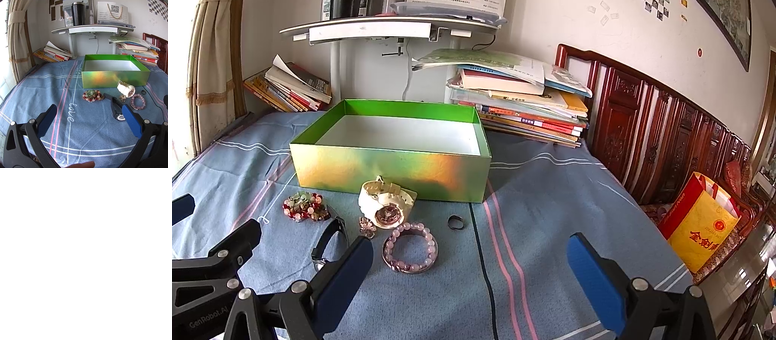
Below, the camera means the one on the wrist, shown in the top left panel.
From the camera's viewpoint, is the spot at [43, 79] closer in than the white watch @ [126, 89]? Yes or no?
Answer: No
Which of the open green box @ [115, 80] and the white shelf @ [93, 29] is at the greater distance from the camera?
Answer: white shelf
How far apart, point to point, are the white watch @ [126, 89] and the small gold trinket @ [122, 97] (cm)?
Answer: 2.9
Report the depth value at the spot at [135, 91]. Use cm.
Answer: 25.2
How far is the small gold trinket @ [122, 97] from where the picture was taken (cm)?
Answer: 22.3
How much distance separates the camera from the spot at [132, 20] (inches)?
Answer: 16.9
